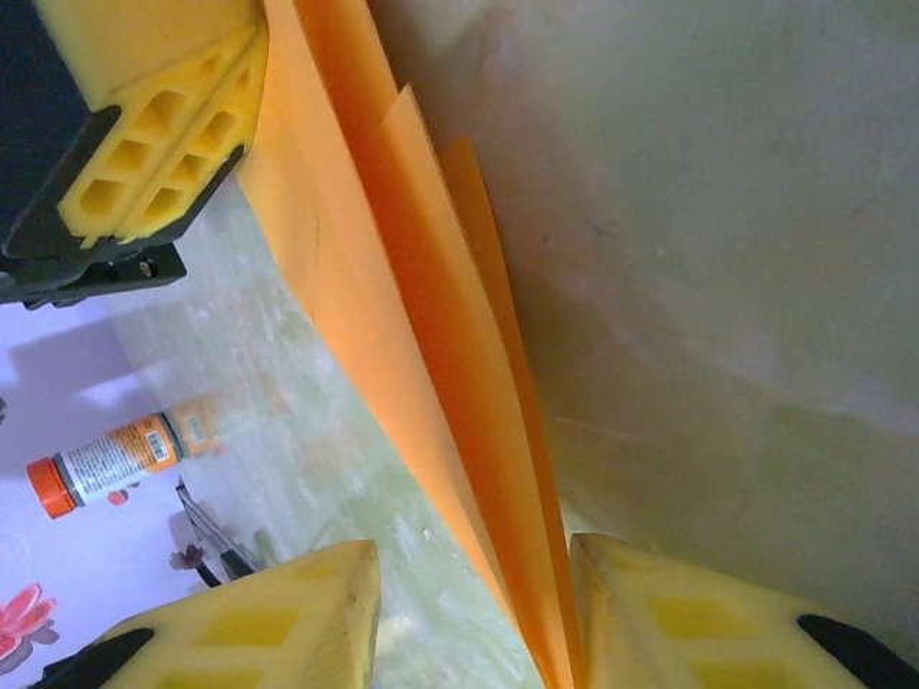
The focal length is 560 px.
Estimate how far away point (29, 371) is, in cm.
59.9
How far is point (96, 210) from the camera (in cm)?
11.6
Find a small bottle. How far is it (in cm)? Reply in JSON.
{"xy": [81, 474], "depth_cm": 46.6}
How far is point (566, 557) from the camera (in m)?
0.086
